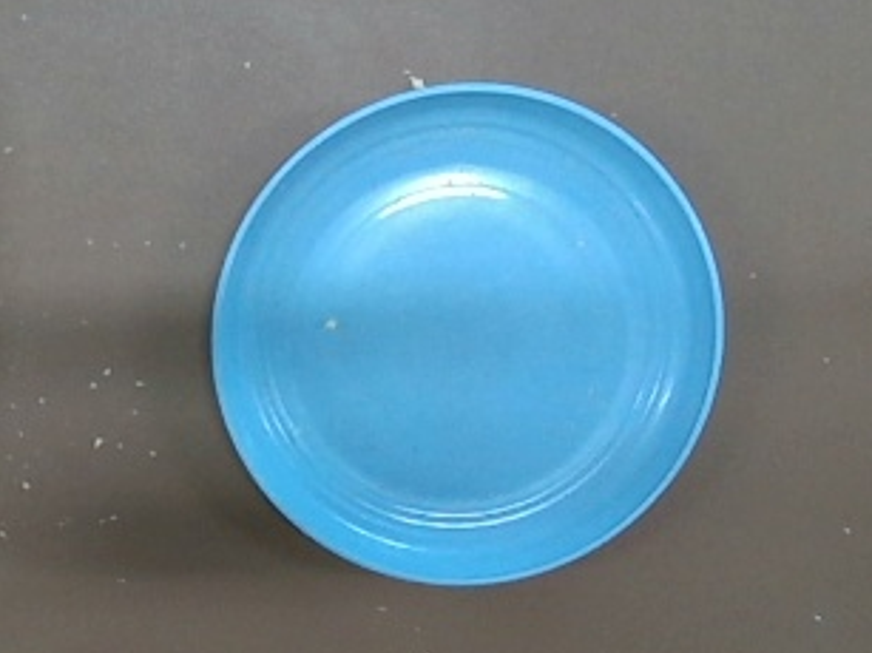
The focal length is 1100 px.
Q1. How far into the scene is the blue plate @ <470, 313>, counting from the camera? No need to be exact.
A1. About 44 cm

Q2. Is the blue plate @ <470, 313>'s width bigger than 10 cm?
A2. Yes

